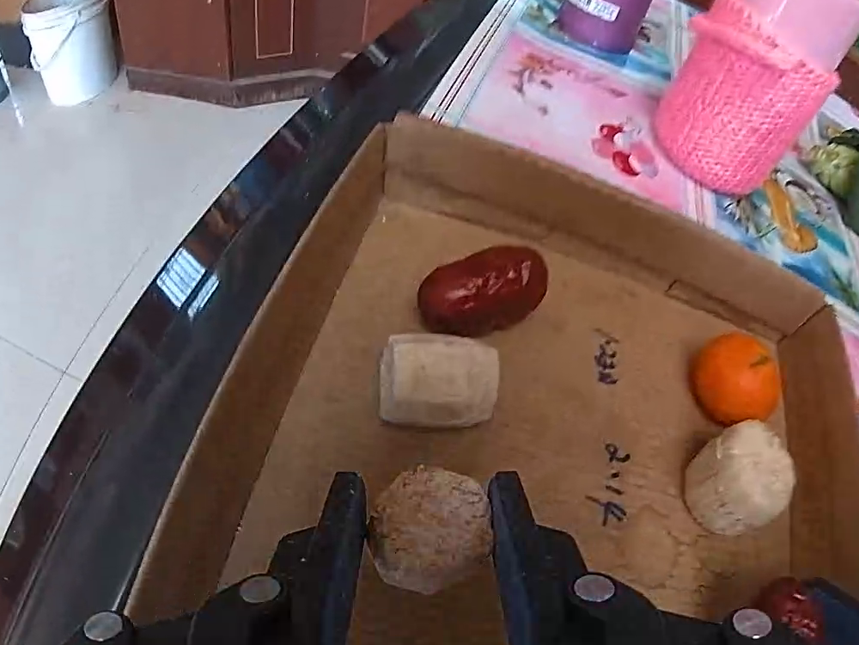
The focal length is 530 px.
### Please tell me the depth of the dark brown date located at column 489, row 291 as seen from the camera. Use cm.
16.3 centimetres

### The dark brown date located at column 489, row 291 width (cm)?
2.5 centimetres

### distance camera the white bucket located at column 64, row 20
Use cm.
103.5 centimetres

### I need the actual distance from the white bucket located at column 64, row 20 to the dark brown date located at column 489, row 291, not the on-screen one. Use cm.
166.2 centimetres

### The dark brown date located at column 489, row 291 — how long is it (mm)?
45 millimetres

